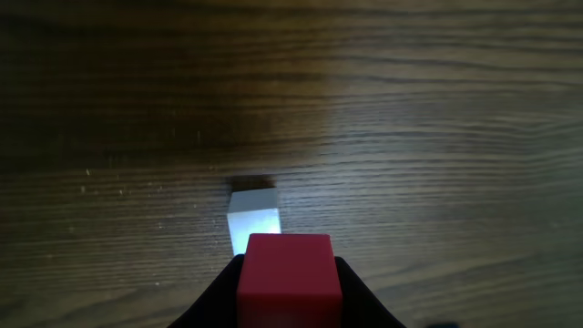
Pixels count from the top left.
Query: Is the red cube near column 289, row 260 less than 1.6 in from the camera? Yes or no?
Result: No.
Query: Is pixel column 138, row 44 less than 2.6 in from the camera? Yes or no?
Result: No.
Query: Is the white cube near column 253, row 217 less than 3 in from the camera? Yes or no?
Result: No.
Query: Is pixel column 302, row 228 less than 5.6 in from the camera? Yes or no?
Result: No.
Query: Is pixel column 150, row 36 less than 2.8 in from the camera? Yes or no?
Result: No.
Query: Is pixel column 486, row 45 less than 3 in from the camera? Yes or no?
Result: No.
